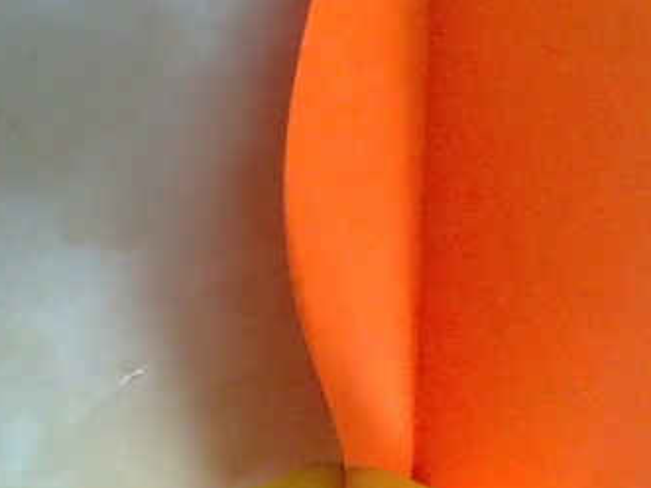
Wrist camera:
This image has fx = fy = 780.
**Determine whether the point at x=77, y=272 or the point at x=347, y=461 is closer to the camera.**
the point at x=77, y=272

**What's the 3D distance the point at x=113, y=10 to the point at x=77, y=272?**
26 mm

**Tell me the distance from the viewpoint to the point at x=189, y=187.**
84 mm

